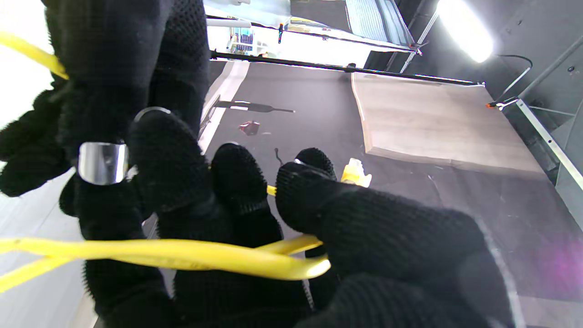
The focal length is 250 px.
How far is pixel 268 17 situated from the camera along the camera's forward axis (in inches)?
58.71

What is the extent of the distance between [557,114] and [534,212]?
201.8 cm

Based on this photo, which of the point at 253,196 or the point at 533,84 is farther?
the point at 533,84

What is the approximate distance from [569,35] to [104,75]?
10.522 feet

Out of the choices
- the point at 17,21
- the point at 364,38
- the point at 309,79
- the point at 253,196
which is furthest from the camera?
the point at 364,38

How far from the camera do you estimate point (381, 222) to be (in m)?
0.060

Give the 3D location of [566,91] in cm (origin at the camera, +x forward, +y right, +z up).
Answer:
(193.8, 223.1, 58.4)

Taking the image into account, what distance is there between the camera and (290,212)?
0.082m

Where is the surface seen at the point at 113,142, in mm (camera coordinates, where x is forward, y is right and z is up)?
(107, -75, 9)

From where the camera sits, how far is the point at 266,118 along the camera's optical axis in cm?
77.3

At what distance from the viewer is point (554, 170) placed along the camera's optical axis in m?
1.795

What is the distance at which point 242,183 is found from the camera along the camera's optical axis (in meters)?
0.096

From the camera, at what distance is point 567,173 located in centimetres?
167.5

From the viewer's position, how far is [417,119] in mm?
863

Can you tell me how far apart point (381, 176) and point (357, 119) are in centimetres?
23.7

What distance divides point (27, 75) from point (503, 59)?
142.03 inches

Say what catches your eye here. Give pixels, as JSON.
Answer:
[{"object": "clear-tipped plug", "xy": [355, 172]}, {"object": "doubled strand", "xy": [182, 257]}]

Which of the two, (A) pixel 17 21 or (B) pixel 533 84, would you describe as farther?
(B) pixel 533 84
